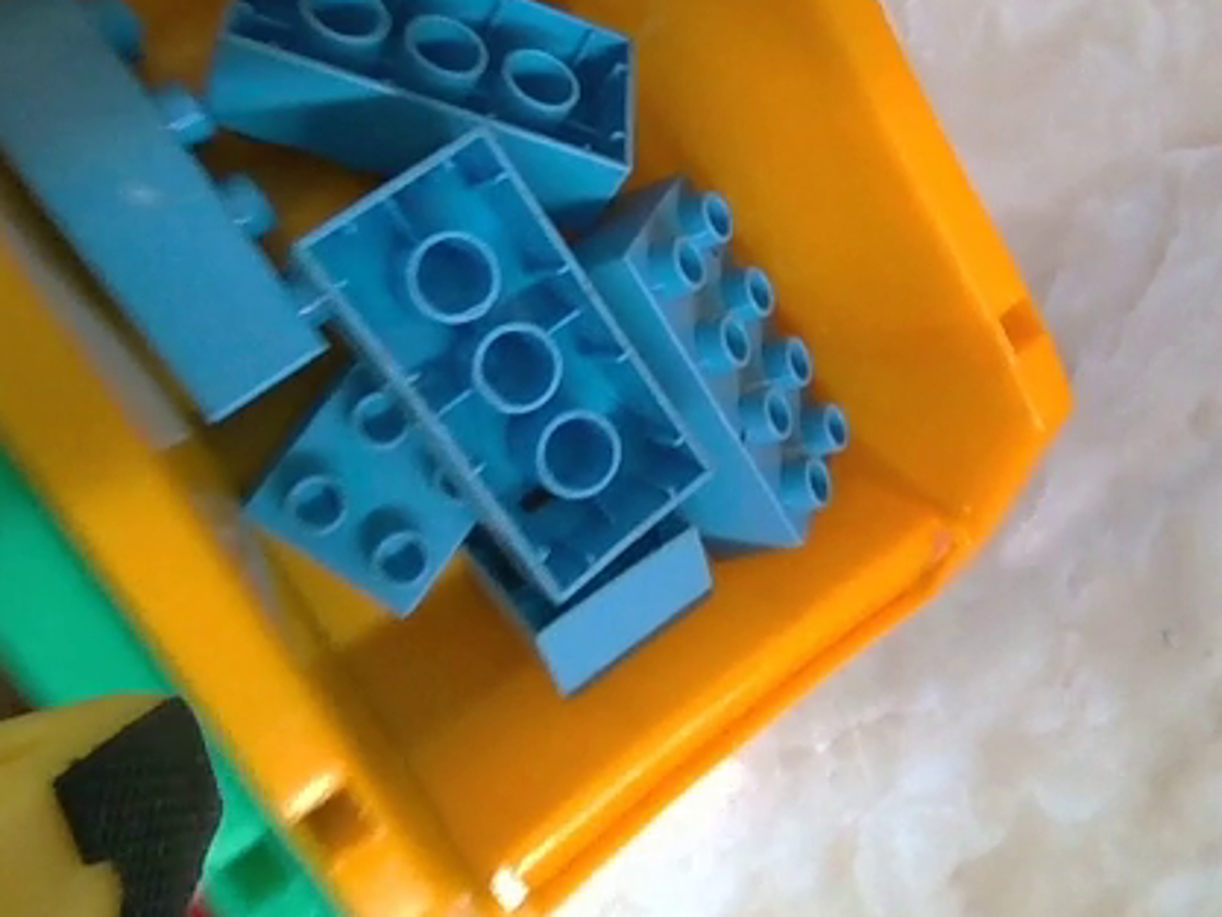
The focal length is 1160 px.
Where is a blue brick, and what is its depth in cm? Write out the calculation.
Pixel: (449, 279)
Edge pixels: (384, 185), (626, 548)
Size in the image = sqrt((626 - 384)^2 + (548 - 185)^2) = 436 px
Real size: about 6.4 cm
Distance = focal length * real size / size in the image = 1160 * 6.4 / 436 = 17.0 cm
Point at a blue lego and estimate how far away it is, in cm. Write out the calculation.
Pixel: (33, 54)
Edge pixels: (63, 233), (213, 125)
Size in the image = sqrt((213 - 63)^2 + (233 - 125)^2) = 185 px
Real size: about 2.5 cm
Distance = focal length * real size / size in the image = 1160 * 2.5 / 185 = 15.7 cm
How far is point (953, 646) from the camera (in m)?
0.27
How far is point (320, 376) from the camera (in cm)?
19.4
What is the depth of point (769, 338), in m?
0.21
